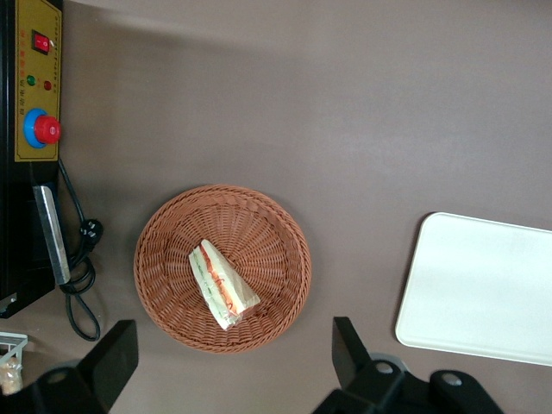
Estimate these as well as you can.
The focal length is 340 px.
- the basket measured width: 29.2 centimeters
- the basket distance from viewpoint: 58.8 centimeters
